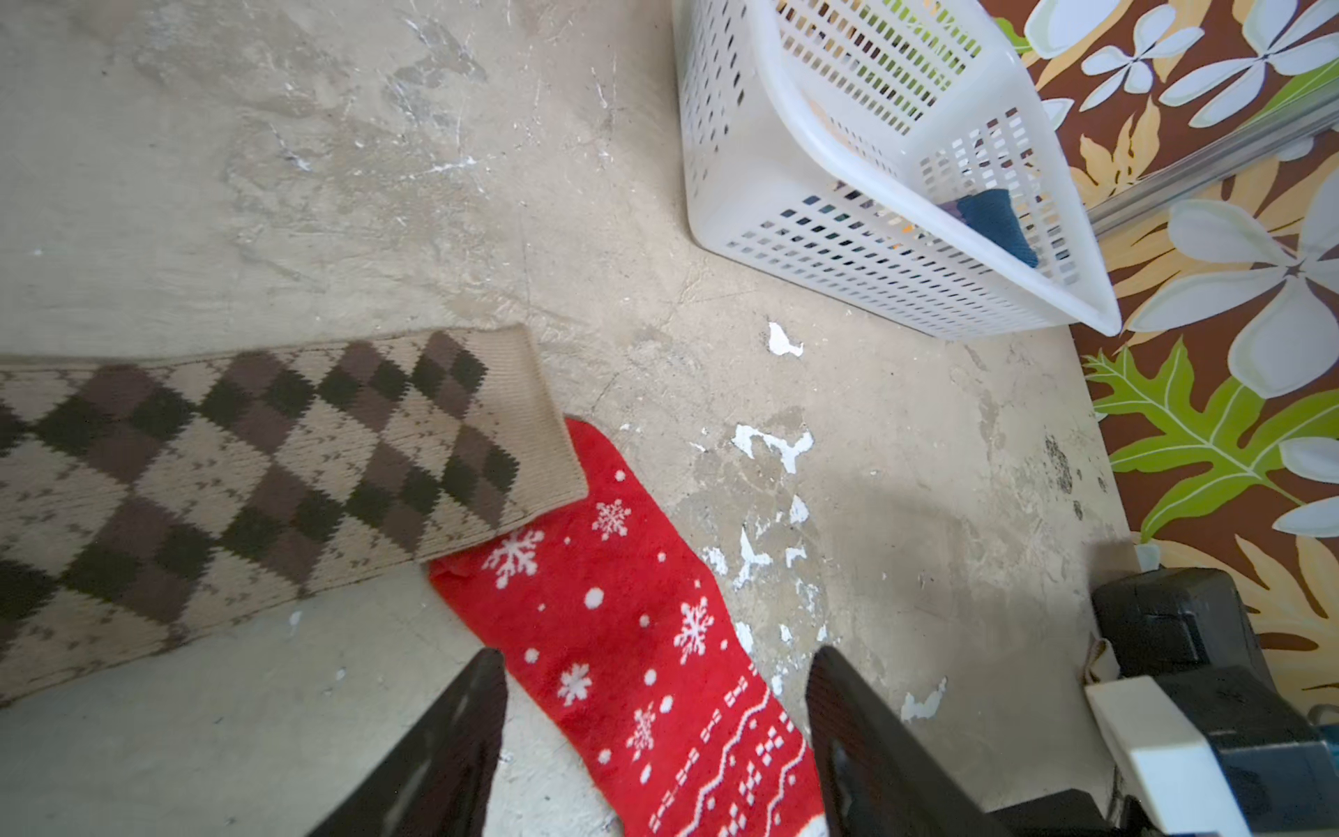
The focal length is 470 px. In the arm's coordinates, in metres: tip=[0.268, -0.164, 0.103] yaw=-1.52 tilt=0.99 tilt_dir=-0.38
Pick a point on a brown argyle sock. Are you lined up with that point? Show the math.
Brown argyle sock: pixel (253, 471)
Spot straight below the gripper: (527, 652)
Gap right in the picture ≈ -0.087 m
Gap up in the picture ≈ 0.047 m
Picture right, in the arm's axes = (cos(yaw), sin(yaw)) = (cos(-1.52), sin(-1.52)) = (0.051, -0.999)
Picture up, in the arm's axes = (-sin(yaw), cos(yaw)) = (0.999, 0.051)
Move = gap right × picture right + gap up × picture up = -0.087 × (0.051, -0.999) + 0.047 × (0.999, 0.051) = (0.043, 0.089) m
New position = tip + move = (0.268, -0.164) + (0.043, 0.089) = (0.311, -0.075) m
Distance to move = √(0.043² + 0.089²) = 0.099 m
Lined up (within 0.02 m)? 0.099 ≥ 0.02, so no
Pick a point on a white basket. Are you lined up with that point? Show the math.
White basket: pixel (834, 217)
Spot straight below the gripper: (527, 652)
Gap right in the picture ≈ 0.105 m
Gap up in the picture ≈ 0.175 m
Picture right, in the arm's axes = (cos(yaw), sin(yaw)) = (cos(-1.52), sin(-1.52)) = (0.051, -0.999)
Picture up, in the arm's axes = (-sin(yaw), cos(yaw)) = (0.999, 0.051)
Move = gap right × picture right + gap up × picture up = 0.105 × (0.051, -0.999) + 0.175 × (0.999, 0.051) = (0.180, -0.096) m
New position = tip + move = (0.268, -0.164) + (0.180, -0.096) = (0.448, -0.260) m
Distance to move = √(0.180² + (-0.096)²) = 0.204 m
Lined up (within 0.02 m)? 0.204 ≥ 0.02, so no
